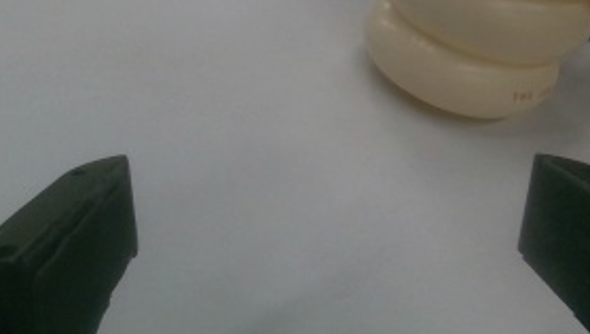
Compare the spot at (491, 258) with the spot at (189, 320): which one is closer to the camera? The spot at (189, 320).
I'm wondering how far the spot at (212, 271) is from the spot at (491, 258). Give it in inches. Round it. Roughly 4 inches.
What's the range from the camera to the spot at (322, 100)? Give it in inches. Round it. Roughly 9 inches.
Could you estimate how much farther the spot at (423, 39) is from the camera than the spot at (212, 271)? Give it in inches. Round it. Roughly 2 inches.
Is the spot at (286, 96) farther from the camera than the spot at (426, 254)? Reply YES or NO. YES.
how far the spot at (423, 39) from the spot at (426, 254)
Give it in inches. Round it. Roughly 4 inches.
